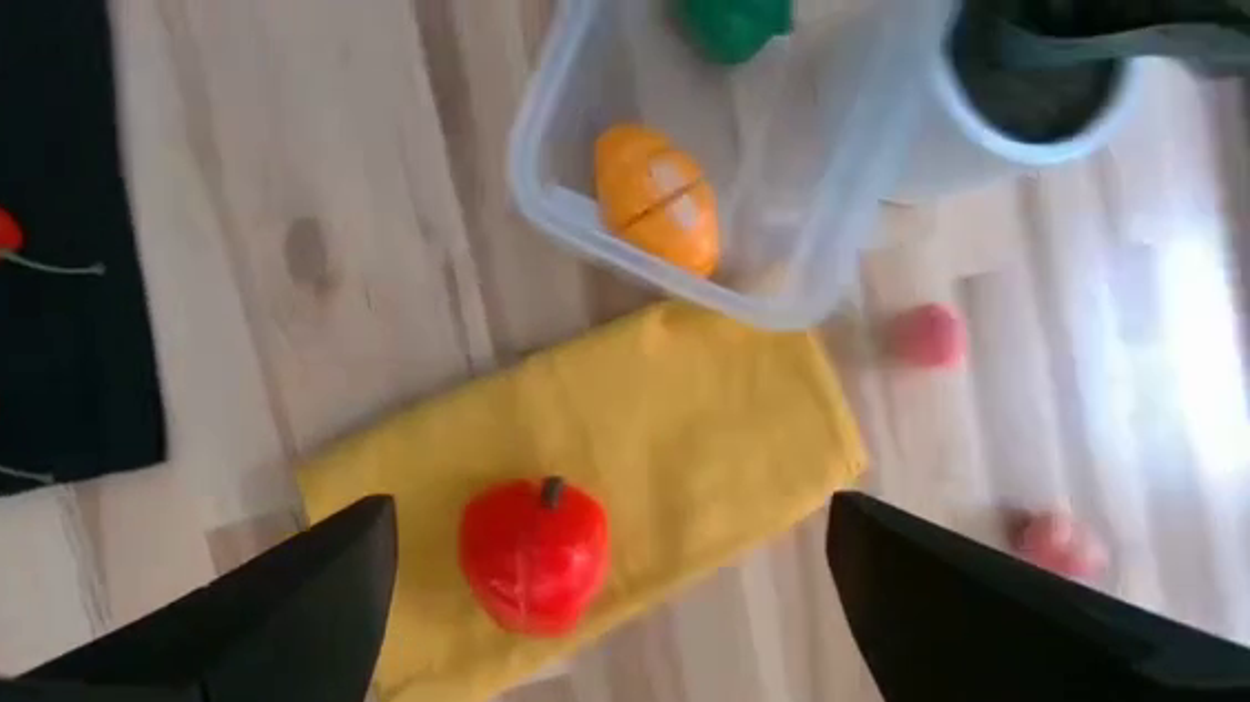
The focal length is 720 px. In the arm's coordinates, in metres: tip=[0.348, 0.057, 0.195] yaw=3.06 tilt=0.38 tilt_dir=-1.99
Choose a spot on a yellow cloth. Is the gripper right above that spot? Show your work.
Yellow cloth: at (681, 410)
Where the gripper would land: (522, 442)
Error right in the picture: about 0.069 m
Error up in the picture: about 0.013 m
Picture right, in the arm's axes = (cos(yaw), sin(yaw)) = (cos(3.06), sin(3.06)) = (-0.997, 0.082)
Picture up, in the arm's axes = (-sin(yaw), cos(yaw)) = (-0.082, -0.997)
Move = error right * picture right + error up * picture up = 0.069 * (-0.997, 0.082) + 0.013 * (-0.082, -0.997) = (-0.070, -0.007) m
Target = tip + move = (0.348, 0.057) + (-0.070, -0.007) = (0.278, 0.050) m
Length of the move = sqrt((-0.070)^2 + (-0.007)^2) = 0.070 m
Lined up (within 0.02 m)? 0.070 >= 0.02, so no
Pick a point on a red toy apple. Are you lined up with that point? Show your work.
Red toy apple: at (533, 521)
Where the gripper would land: (522, 442)
Error right in the picture: about 0.001 m
Error up in the picture: about -0.028 m
Picture right, in the arm's axes = (cos(yaw), sin(yaw)) = (cos(3.06), sin(3.06)) = (-0.997, 0.082)
Picture up, in the arm's axes = (-sin(yaw), cos(yaw)) = (-0.082, -0.997)
Move = error right * picture right + error up * picture up = 0.001 * (-0.997, 0.082) + (-0.028) * (-0.082, -0.997) = (0.001, 0.028) m
Target = tip + move = (0.348, 0.057) + (0.001, 0.028) = (0.349, 0.085) m
Length of the move = sqrt(0.001^2 + 0.028^2) = 0.028 m
Lined up (within 0.02 m)? 0.028 >= 0.02, so no
